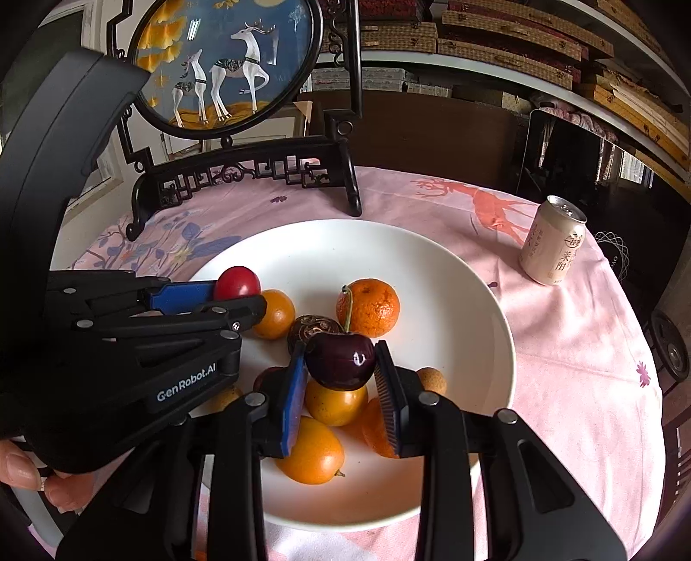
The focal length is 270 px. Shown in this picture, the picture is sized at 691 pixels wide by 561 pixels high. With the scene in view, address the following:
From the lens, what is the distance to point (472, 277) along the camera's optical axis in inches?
7.90

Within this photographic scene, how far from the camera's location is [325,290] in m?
0.234

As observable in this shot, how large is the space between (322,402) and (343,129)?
352 millimetres

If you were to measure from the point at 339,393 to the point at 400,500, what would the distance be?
0.067 meters

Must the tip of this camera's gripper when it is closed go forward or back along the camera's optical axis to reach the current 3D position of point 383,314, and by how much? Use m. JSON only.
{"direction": "forward", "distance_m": 0.046}

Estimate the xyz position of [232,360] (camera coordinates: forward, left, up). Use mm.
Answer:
(84, 38, -27)

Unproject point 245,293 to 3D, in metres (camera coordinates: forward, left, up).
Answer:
(0.152, 0.058, -0.007)

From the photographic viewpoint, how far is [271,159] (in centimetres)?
35.8

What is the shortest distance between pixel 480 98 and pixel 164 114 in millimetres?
1057

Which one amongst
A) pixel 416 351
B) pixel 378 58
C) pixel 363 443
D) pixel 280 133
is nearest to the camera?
pixel 363 443

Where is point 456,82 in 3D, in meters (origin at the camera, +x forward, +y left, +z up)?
(0.839, -0.500, 0.875)

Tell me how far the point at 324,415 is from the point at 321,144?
1.133ft

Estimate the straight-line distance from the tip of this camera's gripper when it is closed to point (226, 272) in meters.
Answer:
0.089

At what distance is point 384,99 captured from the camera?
826 millimetres

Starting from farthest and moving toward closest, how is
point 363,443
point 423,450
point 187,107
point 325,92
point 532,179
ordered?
point 325,92, point 532,179, point 187,107, point 363,443, point 423,450

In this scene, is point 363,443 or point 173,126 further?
point 173,126

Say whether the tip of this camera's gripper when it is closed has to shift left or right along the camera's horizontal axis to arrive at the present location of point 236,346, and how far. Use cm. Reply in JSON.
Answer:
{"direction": "left", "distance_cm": 3.8}

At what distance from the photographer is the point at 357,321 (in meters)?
0.177

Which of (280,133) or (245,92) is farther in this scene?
(280,133)

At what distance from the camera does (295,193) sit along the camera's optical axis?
0.399 metres

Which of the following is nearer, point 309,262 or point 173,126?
point 309,262

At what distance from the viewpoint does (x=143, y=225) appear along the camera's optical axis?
362 mm

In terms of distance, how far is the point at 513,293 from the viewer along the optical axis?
0.230 metres

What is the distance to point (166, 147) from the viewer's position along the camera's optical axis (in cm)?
101.5

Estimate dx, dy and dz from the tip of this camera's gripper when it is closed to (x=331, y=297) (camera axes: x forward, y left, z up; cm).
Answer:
(9.8, 1.0, 2.3)

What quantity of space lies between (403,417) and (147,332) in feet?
0.282

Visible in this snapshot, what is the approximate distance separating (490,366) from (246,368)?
0.558 ft
